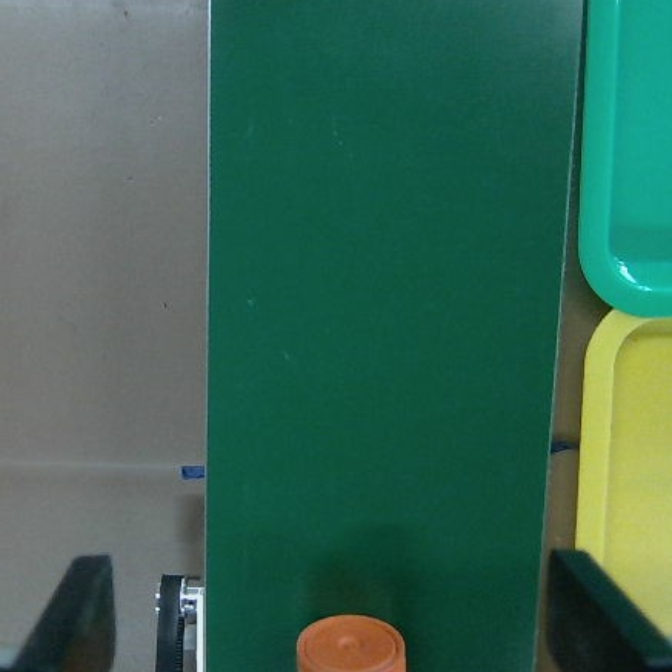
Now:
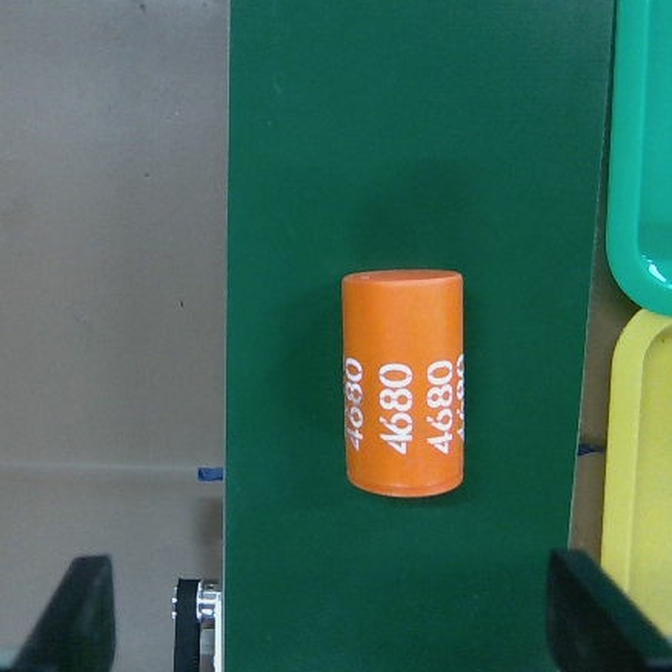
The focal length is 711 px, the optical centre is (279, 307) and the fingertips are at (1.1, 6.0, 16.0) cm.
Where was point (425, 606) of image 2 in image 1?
[404, 605]
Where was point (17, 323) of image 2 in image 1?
[3, 324]
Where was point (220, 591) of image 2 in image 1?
[202, 588]
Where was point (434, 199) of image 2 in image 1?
[406, 208]
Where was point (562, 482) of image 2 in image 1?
[533, 479]
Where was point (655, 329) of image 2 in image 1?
[627, 329]
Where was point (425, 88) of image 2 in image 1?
[397, 100]
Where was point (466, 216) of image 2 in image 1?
[438, 224]
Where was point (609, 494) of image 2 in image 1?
[582, 491]
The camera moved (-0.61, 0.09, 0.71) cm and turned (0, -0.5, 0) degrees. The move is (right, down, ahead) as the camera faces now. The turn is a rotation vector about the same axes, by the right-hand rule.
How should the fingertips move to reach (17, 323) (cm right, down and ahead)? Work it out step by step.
Match in image 1: (3, 324)
Lens distortion: small
With the camera's turn undone = (3, 324) rotated by (0, 0.5, 0) degrees = (10, 324)
Shift in x = 10 − 17 = -7 px, too small to triangulate
Depth ≈ 37.1 cm
Right of the camera = (x − centre x) × depth ÷ focal length = (17 − 279) × 37.1 ÷ 711 = -13.7 cm
Down from the camera = (y − centre y) × depth ÷ focal length = (323 − 307) × 37.1 ÷ 711 = 0.8 cm
From the fingertips = (right, down, depth) − fingertips = (-13.7, 0.8, 37.1) − (1.1, 6.0, 16.0) = (-14.8, -5.2, 21.1) cm
Between the fingers? no
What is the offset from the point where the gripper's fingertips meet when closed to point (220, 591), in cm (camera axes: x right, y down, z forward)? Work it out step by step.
Match in image 1: (202, 588)
Lens distortion: small
With the camera's turn undone = (202, 588) rotated by (0, 0.5, 0) degrees = (208, 588)
Shift in x = 208 − 220 = -12 px
Pixels from centre = 208 − 279 = -71 px
Depth = (focal length × move right − pixels from centre × move ahead) ÷ shift = (711 × (-0.61) − (-71) × 0.71) ÷ (-12) = (-433.71 − (-50.41)) ÷ (-12) = -383.3 ÷ (-12) = 31.9 cm
Right of the camera = (x − centre x) × depth ÷ focal length = (220 − 279) × 31.9 ÷ 711 = -2.6 cm
Down from the camera = (y − centre y) × depth ÷ focal length = (591 − 307) × 31.9 ÷ 711 = 12.7 cm
From the fingertips = (right, down, depth) − fingertips = (-2.6, 12.7, 31.9) − (1.1, 6.0, 16.0) = (-3.7, 6.7, 15.9) cm
Between the fingers? no
